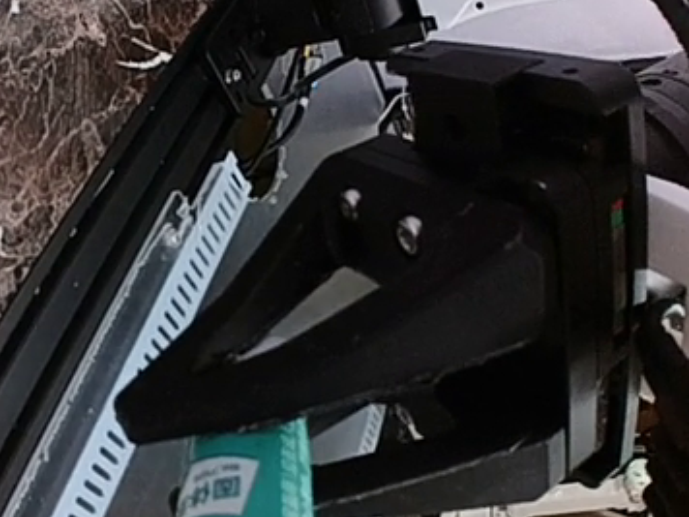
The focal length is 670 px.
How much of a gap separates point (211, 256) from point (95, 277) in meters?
0.114

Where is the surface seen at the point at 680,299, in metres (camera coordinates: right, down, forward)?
(0.067, 0.008, 0.122)

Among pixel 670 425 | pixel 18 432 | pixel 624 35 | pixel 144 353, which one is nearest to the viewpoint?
pixel 670 425

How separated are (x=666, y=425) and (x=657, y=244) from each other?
1.65 inches

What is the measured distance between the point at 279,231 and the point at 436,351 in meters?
0.050

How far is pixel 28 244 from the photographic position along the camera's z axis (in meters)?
0.307

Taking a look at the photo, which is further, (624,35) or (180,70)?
(624,35)

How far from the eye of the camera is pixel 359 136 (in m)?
0.725

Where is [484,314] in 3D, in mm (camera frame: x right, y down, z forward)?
(24, 9, 110)

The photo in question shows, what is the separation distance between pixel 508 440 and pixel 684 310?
4.3 centimetres

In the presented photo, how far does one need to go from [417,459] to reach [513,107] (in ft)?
0.222

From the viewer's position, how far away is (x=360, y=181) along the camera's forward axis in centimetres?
14.2

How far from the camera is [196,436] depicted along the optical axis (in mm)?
108

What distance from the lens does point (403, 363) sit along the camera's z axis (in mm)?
108

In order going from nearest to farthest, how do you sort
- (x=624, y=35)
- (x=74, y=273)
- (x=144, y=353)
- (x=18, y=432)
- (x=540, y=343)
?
(x=540, y=343), (x=18, y=432), (x=74, y=273), (x=144, y=353), (x=624, y=35)

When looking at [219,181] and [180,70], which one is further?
[219,181]

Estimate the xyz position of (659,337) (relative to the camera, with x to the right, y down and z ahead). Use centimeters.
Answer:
(6.2, 1.6, 12.1)

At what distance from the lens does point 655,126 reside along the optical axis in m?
0.150

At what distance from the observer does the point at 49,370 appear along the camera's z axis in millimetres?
318

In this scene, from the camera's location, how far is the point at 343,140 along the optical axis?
2.258 ft

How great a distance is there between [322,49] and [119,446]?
38.9cm

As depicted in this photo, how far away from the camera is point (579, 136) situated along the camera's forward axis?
11.2 cm

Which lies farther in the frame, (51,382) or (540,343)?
(51,382)
